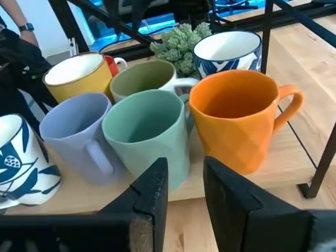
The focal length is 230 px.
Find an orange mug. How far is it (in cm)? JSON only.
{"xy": [238, 120], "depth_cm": 20.1}
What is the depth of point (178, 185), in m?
0.28
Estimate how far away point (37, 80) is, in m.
0.77
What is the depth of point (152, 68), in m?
0.35
